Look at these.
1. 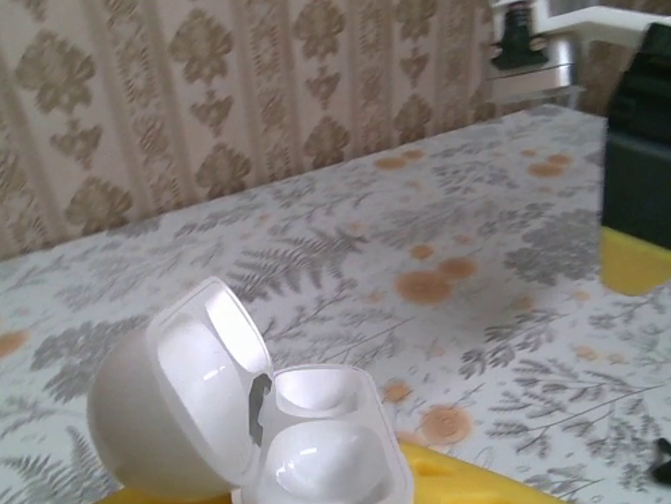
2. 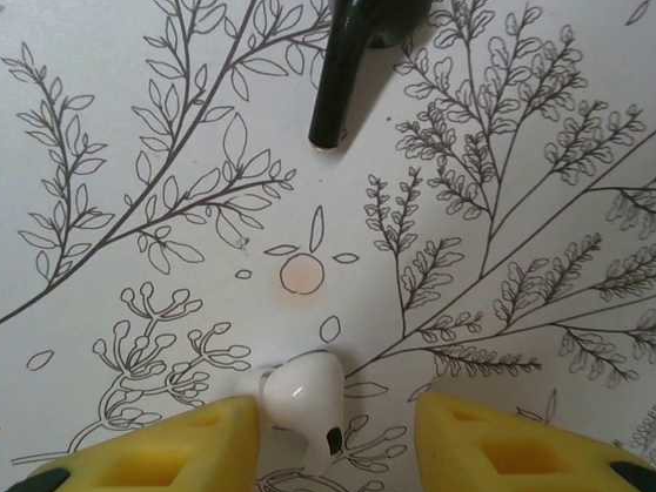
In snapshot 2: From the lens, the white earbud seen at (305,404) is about 4 in away.
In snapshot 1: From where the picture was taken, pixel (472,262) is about 18 in away.
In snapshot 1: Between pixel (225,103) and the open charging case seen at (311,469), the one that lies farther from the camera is pixel (225,103).
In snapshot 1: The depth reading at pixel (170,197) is 23 in.
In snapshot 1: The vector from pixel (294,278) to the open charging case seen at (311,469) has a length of 15 in.
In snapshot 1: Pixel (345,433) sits 3 in from the camera.
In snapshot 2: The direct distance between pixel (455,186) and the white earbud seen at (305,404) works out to 2 in.
